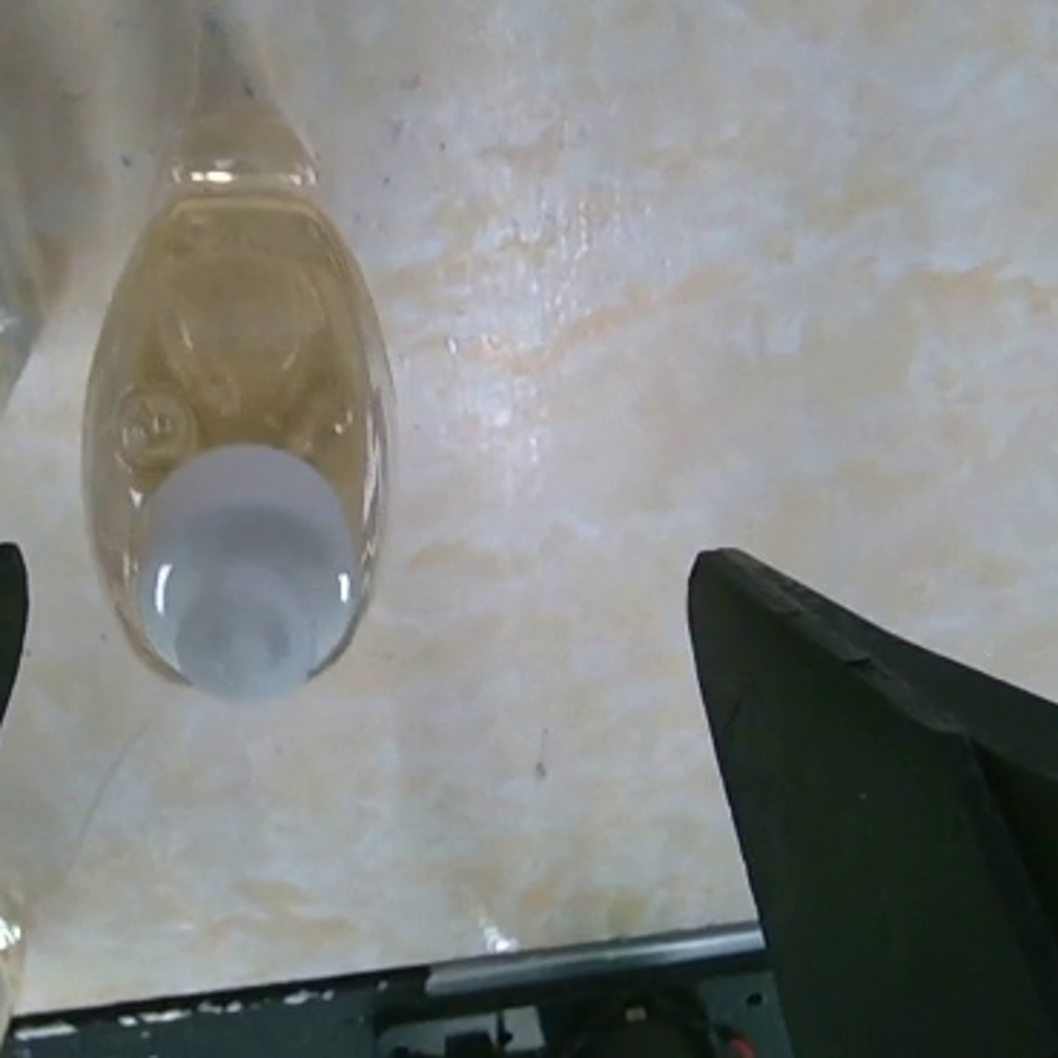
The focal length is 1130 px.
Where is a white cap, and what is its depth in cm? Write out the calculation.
Pixel: (250, 592)
Edges: (249, 445), (249, 698)
Span in the image = 698 - 445 = 253 px
Actual span ≈ 3.6 cm
Distance = focal length * actual span / span in the image = 1130 * 3.6 / 253 = 16.1 cm
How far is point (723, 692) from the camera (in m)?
0.139
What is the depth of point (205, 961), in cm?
40.8
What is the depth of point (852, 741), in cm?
10.2
